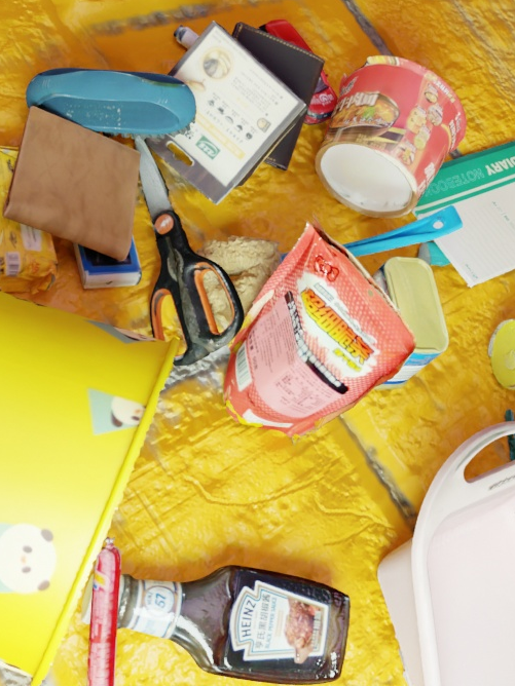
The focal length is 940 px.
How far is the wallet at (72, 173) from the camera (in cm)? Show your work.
Opposite edges: (16, 161), (135, 206)
Physical size ≈ 10.5 cm
Size in the image = √((135 − 16)² + (206 − 161)²) = 127 px
Depth = focal length × physical size ÷ size in the image = 940 × 10.5 ÷ 127 = 77.7 cm
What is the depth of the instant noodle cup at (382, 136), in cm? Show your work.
Opposite edges: (431, 70), (339, 201)
Physical size ≈ 16.0 cm
Size in the image = √((431 − 339)² + (201 − 70)²) = 160 px
Depth = focal length × physical size ÷ size in the image = 940 × 16.0 ÷ 160 = 94.0 cm
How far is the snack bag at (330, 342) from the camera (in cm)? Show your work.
Opposite edges: (358, 260), (243, 424)
Physical size ≈ 15.7 cm
Size in the image = √((358 − 243)² + (424 − 260)²) = 200 px
Depth = focal length × physical size ÷ size in the image = 940 × 15.7 ÷ 200 = 73.8 cm
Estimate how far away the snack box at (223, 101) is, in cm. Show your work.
Opposite edges: (294, 45), (186, 182)
Physical size ≈ 16.1 cm
Size in the image = √((294 − 186)² + (182 − 45)²) = 174 px
Depth = focal length × physical size ÷ size in the image = 940 × 16.1 ÷ 174 = 87.0 cm
